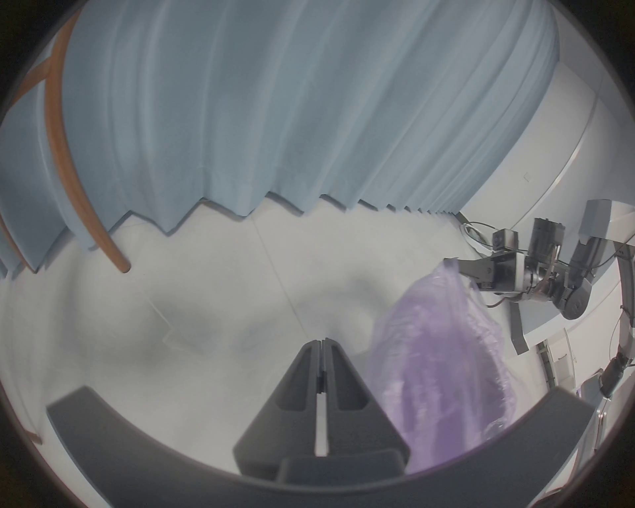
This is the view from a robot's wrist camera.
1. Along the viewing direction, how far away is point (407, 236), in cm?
About 74.8 centimetres from the camera.
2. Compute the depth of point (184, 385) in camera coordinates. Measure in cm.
18.1 centimetres.
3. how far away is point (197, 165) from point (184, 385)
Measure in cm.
About 41.0 centimetres, straight-line.
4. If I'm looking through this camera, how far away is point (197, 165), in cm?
About 29.4 centimetres.
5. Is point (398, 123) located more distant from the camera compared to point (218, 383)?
yes
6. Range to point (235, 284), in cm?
31.9 centimetres, roughly.
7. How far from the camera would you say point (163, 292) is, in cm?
Somewhere near 24.6 centimetres.
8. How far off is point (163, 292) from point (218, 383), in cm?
approx 18.7 centimetres
